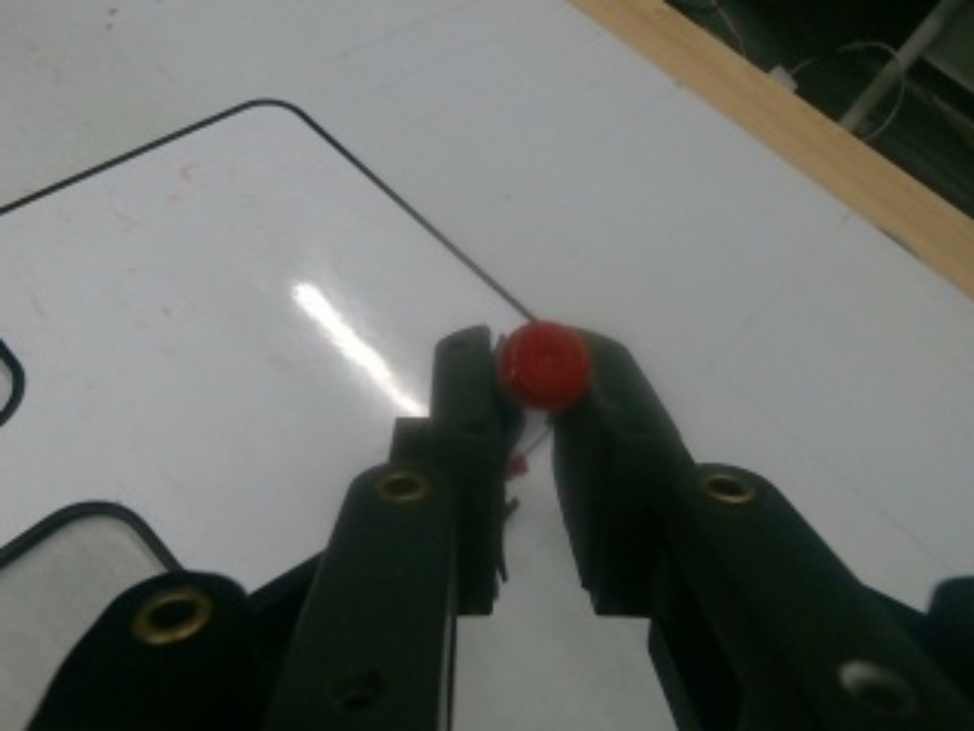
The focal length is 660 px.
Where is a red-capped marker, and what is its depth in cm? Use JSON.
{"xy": [546, 367], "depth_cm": 8.8}
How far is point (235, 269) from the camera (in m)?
0.259
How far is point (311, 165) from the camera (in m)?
0.295
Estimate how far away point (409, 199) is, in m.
0.299
